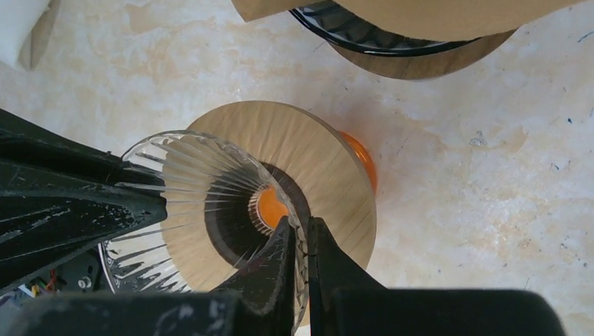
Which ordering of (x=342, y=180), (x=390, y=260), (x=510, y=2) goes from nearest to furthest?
(x=510, y=2) → (x=342, y=180) → (x=390, y=260)

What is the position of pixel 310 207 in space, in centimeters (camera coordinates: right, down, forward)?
(0.7, 1.9, 17.2)

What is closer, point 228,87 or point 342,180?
point 342,180

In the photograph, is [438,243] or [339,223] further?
[438,243]

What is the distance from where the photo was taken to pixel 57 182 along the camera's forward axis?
122 mm

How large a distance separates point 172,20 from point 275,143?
0.239 meters

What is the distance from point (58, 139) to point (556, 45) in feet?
0.982

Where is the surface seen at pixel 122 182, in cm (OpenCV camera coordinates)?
(-7.3, 0.6, 15.5)

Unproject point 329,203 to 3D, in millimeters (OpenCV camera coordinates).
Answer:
(15, 16, 168)

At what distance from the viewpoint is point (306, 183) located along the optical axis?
0.170 meters

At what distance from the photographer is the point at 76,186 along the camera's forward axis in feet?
0.410

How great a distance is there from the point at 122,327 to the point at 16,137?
0.128 meters

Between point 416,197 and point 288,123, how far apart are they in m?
0.166

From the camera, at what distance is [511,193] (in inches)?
10.49

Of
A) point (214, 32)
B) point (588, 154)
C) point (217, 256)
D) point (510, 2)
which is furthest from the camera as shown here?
point (214, 32)

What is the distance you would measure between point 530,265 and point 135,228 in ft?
0.921

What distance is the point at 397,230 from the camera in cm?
30.2

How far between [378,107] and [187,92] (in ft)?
0.599

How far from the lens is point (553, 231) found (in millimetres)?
260

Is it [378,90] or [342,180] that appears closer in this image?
[342,180]

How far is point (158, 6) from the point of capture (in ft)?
1.141

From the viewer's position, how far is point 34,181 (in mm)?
117

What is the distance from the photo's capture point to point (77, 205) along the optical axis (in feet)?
0.418
